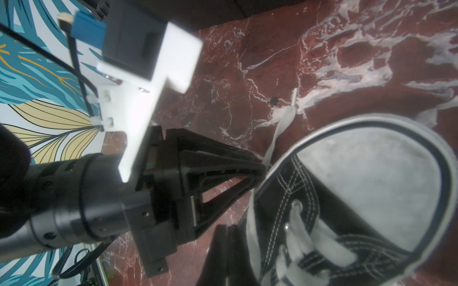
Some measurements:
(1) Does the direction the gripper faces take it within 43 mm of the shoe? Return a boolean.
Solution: False
